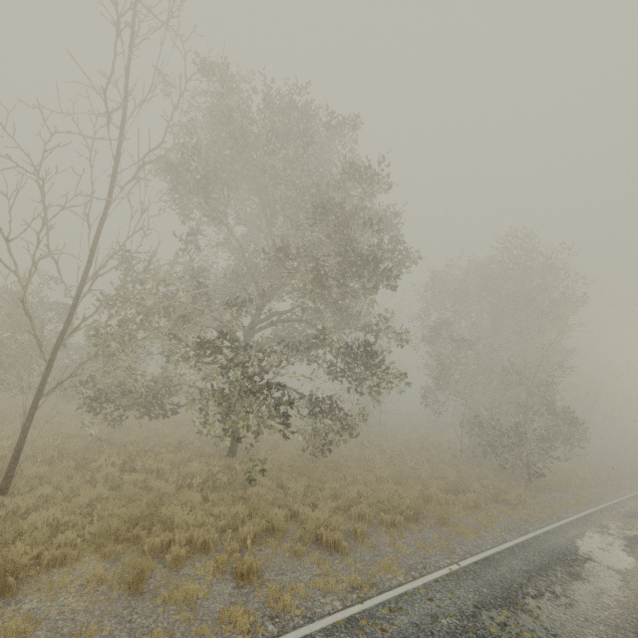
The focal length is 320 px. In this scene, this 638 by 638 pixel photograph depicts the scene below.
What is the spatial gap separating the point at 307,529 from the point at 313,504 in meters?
2.94

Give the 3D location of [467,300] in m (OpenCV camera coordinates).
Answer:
(11.38, -1.42, 24.53)

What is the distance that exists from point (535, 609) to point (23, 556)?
992cm

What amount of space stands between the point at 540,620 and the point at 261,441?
1485 centimetres

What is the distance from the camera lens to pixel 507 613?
6477 millimetres

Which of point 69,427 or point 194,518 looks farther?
point 69,427

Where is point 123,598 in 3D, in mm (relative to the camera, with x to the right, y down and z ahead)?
(-3435, 4903, 5594)

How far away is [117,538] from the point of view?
7461 mm

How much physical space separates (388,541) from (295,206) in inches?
441

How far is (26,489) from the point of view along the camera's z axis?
831 centimetres

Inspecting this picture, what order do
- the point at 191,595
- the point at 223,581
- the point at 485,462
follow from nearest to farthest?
the point at 191,595, the point at 223,581, the point at 485,462

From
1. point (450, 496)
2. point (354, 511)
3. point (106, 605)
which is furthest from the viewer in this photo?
point (450, 496)

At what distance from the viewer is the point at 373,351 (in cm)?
1010

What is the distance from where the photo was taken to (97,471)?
412 inches

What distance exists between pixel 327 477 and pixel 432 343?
1246 centimetres

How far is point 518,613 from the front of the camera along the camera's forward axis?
656 centimetres

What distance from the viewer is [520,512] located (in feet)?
44.8

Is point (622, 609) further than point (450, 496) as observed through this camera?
No

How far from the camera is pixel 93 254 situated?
29.6ft

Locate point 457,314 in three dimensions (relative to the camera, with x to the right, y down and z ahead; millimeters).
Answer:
(10381, -337, 23984)

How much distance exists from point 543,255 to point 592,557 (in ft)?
57.6

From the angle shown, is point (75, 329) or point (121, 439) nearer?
point (75, 329)

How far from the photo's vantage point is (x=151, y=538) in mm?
6977
